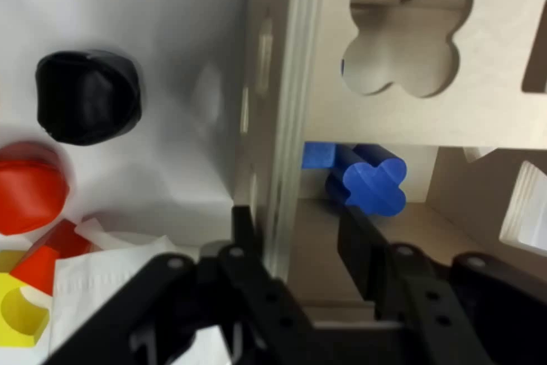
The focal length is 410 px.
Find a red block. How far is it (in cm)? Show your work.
Position in the image: (16, 192)
Opposite edges: (14, 234), (15, 159)
Apparent size = sqrt((15 - 14)^2 + (234 - 159)^2) = 75 px
True size ≈ 4.6 cm
Depth = focal length * true size / apparent size = 410 * 4.6 / 75 = 25.1 cm
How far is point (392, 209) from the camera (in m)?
0.250
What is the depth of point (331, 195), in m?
0.268
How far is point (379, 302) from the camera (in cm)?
12.9
